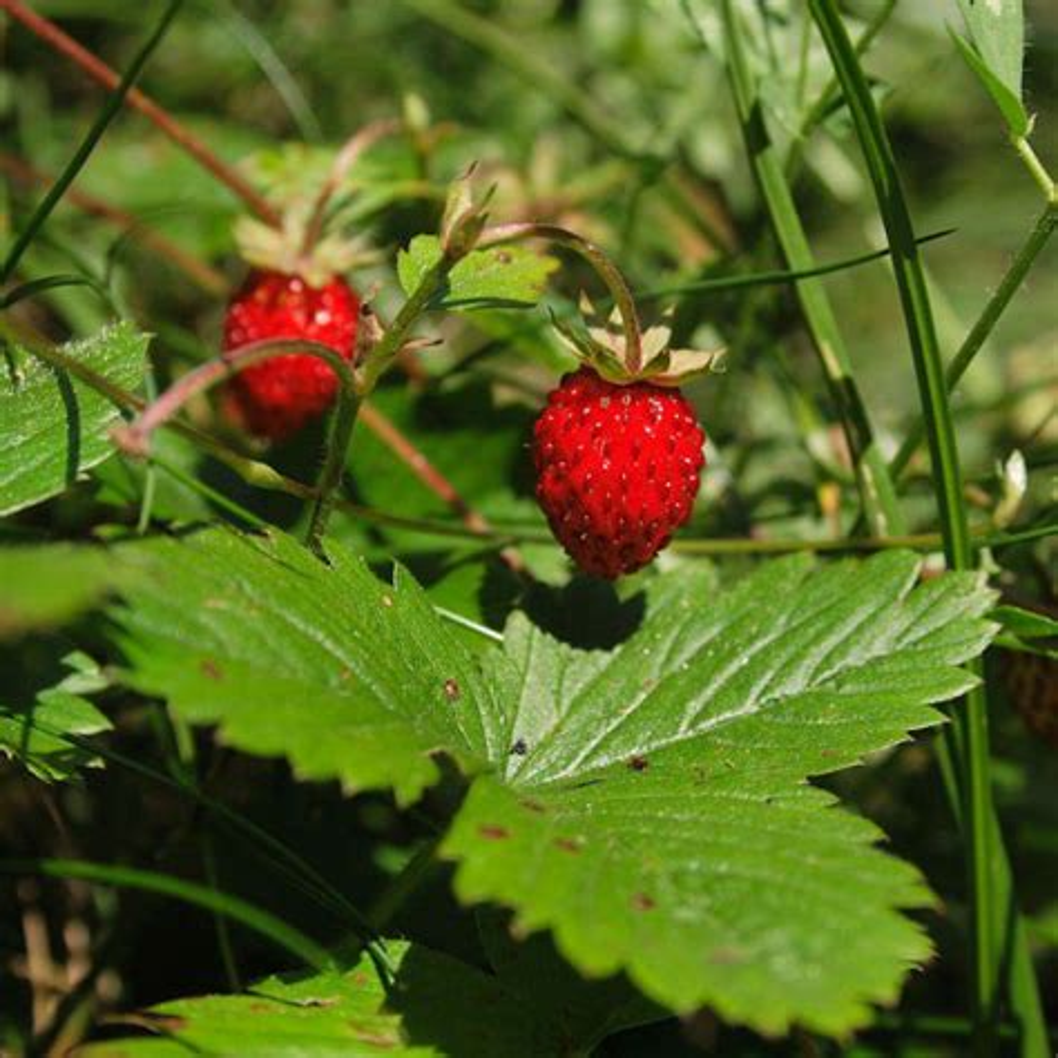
how wide the red strawberry at [617, 469] is, in millimeters? -> 12mm
Please tell me the depth of the red strawberry at [617, 469] as seen from the camera. (Unit: millimeters) -> 179mm
